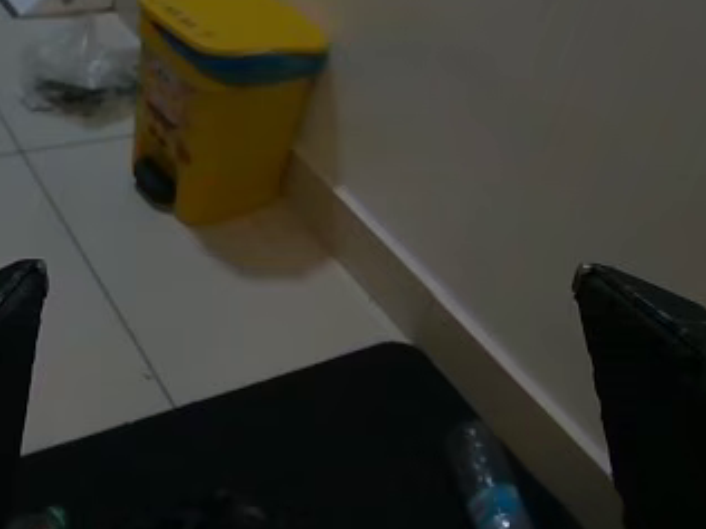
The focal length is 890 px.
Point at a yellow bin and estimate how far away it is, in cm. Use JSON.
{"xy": [224, 85], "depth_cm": 99.7}
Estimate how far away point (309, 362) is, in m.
0.957
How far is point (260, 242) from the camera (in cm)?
110.5
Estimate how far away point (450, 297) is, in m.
0.970
